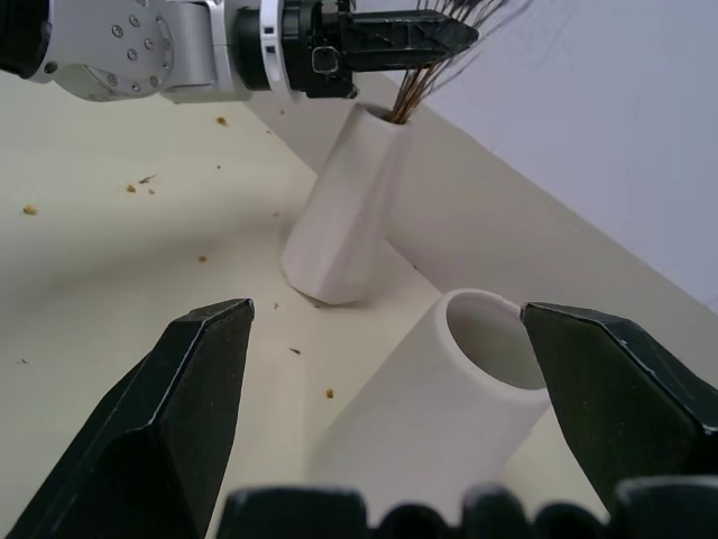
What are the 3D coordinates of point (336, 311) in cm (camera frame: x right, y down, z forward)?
(-1.6, 3.5, 35.6)

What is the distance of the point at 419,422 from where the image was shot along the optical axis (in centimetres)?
17.7

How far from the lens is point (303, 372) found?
0.980 ft

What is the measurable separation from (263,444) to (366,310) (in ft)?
0.49

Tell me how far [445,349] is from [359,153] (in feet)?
0.54

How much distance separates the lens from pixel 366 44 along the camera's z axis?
25.6 cm

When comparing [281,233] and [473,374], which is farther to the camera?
[281,233]

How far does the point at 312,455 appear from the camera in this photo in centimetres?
25.2

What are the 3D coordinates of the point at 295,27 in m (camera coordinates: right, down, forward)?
(-0.034, -0.136, 0.247)

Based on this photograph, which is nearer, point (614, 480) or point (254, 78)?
point (614, 480)

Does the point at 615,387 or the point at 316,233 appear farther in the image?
the point at 316,233

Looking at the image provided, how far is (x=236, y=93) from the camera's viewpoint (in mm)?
272

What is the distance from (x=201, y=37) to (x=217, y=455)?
0.25 metres

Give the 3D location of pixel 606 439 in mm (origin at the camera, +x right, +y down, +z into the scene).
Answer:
(42, 28, 73)

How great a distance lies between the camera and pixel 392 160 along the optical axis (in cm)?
29.4

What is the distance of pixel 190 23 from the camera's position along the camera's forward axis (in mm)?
243

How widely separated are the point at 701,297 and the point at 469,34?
1.633 feet

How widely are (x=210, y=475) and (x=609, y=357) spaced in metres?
0.07

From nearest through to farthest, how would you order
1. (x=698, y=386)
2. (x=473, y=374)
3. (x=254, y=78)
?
(x=698, y=386)
(x=473, y=374)
(x=254, y=78)

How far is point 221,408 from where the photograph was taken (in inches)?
3.09

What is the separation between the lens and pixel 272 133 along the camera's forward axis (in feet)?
1.81

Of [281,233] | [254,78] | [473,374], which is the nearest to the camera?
[473,374]

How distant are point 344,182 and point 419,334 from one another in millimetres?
148
